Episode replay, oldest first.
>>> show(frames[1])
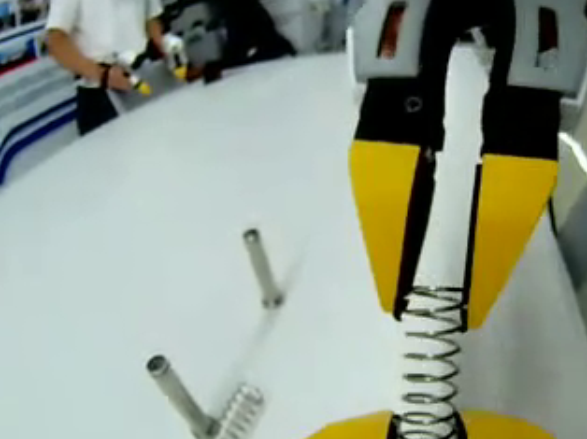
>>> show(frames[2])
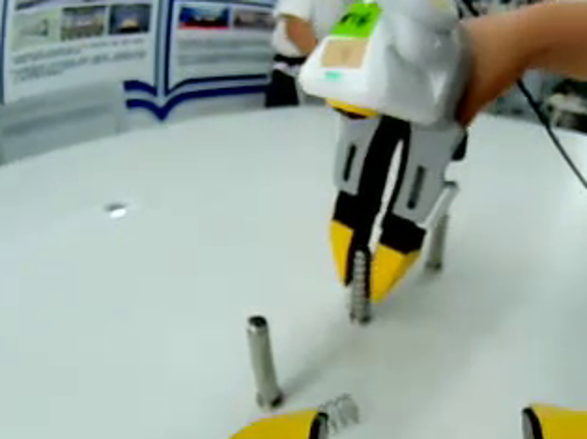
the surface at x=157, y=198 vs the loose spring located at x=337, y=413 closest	the loose spring located at x=337, y=413
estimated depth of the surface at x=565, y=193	56 centimetres
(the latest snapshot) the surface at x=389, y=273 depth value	24 centimetres
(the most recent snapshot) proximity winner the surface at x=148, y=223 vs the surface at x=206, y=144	the surface at x=148, y=223
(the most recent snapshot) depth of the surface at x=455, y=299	30 centimetres
